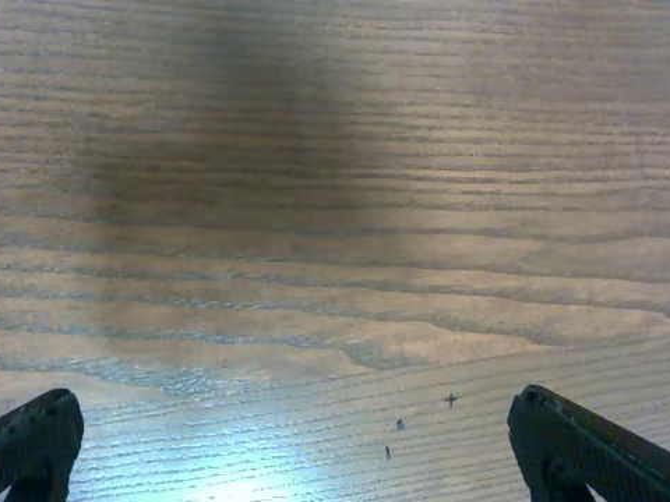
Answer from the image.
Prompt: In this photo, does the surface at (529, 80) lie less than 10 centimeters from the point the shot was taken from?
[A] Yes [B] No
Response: [B]

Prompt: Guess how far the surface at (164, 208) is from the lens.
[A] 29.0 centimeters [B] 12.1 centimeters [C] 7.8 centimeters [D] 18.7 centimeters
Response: [D]

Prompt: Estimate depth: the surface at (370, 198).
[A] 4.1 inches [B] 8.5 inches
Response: [B]

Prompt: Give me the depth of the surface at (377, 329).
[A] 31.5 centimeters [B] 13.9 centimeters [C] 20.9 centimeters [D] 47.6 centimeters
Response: [C]

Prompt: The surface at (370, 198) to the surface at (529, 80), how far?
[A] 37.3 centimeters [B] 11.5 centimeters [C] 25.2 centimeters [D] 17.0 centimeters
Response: [B]

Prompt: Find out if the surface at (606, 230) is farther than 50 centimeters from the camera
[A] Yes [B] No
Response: [B]

